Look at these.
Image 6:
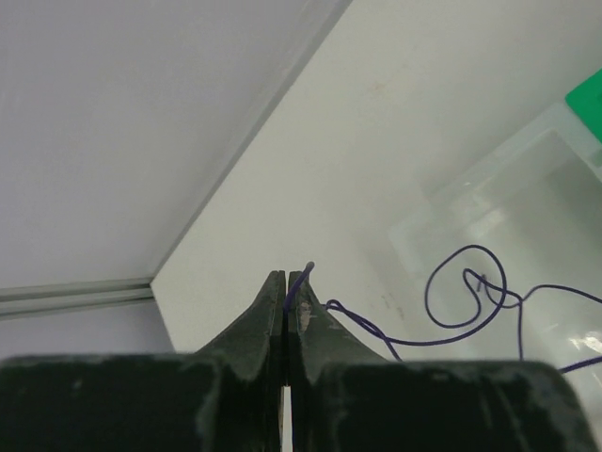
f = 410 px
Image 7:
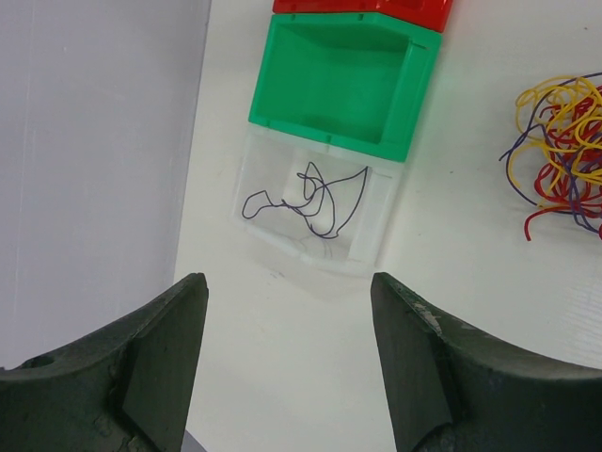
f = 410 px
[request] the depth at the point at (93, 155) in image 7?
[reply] Roughly 599 millimetres from the viewpoint.
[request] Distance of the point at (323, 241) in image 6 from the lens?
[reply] Roughly 402 millimetres from the viewpoint.
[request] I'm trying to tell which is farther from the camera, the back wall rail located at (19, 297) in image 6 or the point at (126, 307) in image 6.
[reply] The point at (126, 307) in image 6 is the farther one.
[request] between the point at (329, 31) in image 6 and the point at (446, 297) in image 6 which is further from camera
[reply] My answer is the point at (329, 31) in image 6.
